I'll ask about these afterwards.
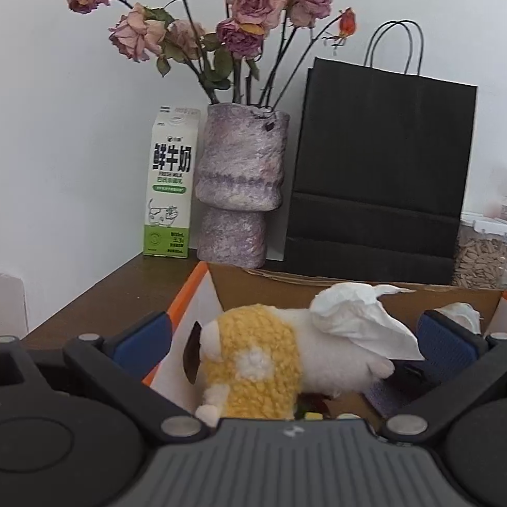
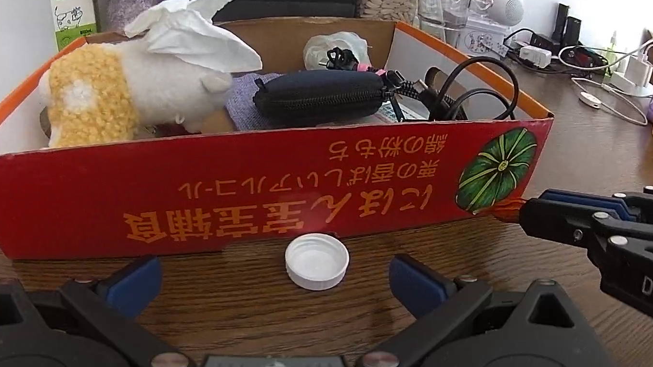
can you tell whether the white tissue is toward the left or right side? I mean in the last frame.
left

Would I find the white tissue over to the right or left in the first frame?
right

